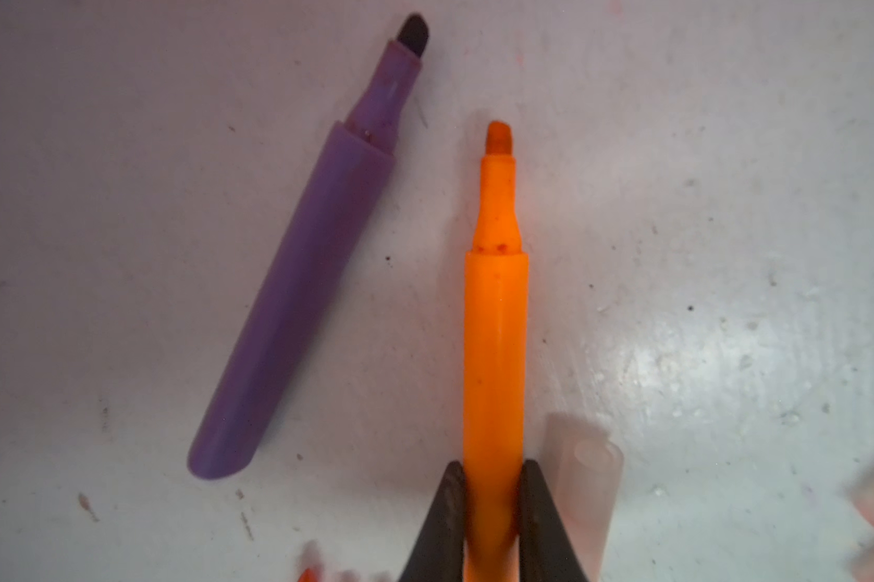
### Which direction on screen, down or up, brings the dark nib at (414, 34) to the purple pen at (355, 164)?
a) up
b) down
b

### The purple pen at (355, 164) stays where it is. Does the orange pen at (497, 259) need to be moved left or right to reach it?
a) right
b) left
b

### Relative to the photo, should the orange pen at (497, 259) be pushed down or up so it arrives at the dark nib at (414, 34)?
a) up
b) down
a

